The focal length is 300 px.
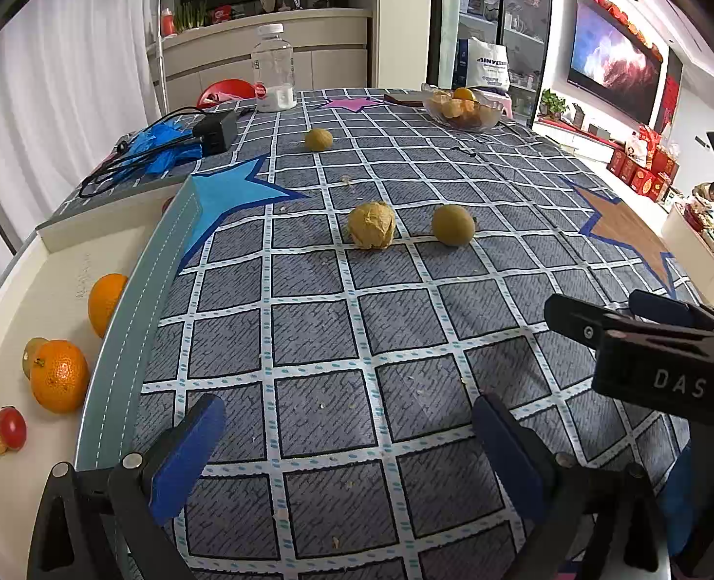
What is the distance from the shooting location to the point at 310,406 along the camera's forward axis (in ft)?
0.366

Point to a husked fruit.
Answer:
[371,224]

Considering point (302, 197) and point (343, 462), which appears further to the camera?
point (302, 197)

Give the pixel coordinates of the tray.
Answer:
(59,267)

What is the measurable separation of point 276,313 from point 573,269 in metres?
0.198

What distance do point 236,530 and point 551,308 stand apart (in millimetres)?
168

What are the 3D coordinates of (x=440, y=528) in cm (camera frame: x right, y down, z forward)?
(3.1, 8.4, 7.9)

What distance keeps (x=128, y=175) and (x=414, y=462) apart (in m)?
0.419

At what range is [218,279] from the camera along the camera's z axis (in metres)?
0.159

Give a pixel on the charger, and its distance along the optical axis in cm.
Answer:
(216, 132), 27.7 cm

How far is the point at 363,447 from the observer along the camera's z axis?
0.101 meters

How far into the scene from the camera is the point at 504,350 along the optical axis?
0.426ft

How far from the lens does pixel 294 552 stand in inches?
2.82

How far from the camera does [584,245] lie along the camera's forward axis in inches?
7.72

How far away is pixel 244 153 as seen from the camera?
0.286 metres

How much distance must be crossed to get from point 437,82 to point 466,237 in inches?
61.98

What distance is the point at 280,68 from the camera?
0.370 metres

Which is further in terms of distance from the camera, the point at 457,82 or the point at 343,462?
the point at 457,82

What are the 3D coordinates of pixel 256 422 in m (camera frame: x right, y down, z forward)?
(-0.040, 0.052, 0.106)

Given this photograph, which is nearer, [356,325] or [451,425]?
[451,425]
